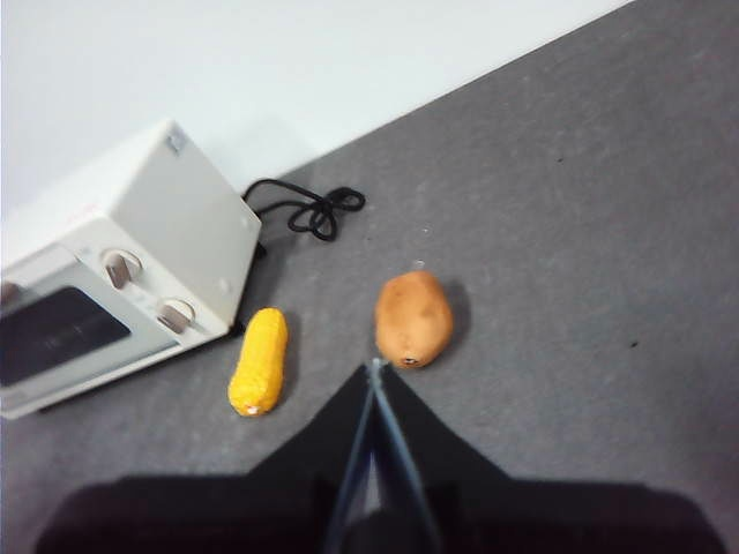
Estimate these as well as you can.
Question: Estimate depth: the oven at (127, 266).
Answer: 49.8 cm

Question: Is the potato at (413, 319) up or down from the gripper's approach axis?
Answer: down

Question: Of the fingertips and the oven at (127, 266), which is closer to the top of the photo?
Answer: the oven at (127, 266)

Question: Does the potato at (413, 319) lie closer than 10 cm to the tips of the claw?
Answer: no

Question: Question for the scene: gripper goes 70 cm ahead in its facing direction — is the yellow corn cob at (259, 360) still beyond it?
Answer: no

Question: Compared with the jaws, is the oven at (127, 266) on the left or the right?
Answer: left

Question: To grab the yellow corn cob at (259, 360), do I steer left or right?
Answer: left

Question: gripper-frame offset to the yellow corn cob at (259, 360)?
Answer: left 11.1 cm, down 17.9 cm, forward 31.1 cm

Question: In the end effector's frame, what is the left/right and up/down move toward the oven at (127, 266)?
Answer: left 23.8 cm, down 10.0 cm

